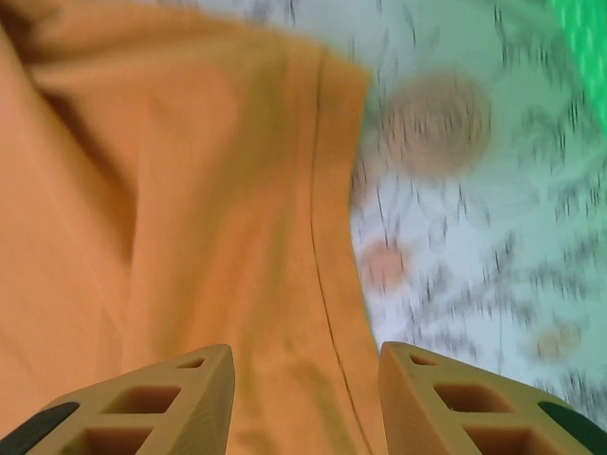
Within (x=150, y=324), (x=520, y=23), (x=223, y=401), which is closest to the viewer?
(x=223, y=401)

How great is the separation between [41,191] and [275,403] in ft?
0.495

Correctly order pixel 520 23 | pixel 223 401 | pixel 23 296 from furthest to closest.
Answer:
pixel 23 296
pixel 520 23
pixel 223 401

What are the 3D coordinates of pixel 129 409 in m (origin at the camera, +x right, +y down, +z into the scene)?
(-0.034, 0.035, 0.071)

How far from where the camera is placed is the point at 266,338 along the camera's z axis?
16.3 centimetres

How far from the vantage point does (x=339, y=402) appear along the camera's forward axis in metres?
0.161

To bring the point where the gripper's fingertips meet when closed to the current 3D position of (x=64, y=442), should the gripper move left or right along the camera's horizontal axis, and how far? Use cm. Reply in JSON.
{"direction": "left", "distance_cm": 3.6}

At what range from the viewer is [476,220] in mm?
136

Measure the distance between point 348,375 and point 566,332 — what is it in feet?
0.276

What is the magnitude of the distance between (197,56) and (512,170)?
0.125 metres

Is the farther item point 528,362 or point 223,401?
point 528,362

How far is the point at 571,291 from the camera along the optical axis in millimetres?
133

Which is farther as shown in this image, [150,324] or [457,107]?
[150,324]

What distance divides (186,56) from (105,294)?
0.372 ft

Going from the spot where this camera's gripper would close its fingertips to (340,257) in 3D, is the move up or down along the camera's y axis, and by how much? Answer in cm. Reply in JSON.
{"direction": "up", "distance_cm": 2.2}

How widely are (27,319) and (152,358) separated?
8.8 cm

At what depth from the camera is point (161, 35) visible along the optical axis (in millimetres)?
149

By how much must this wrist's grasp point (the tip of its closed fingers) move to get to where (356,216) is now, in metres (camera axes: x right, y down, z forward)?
(0.020, -0.038, 0.053)

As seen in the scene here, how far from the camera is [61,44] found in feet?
0.510

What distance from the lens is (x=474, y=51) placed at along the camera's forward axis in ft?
0.418

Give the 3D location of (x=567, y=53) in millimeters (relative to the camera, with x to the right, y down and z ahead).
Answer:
(86, -57, 121)

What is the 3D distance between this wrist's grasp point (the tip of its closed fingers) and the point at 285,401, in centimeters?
8.6

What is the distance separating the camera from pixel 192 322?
0.539 feet

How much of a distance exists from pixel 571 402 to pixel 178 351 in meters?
0.158

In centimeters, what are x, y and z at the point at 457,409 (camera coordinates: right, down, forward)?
(3.1, 3.7, 7.4)

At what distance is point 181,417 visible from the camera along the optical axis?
6.1 centimetres
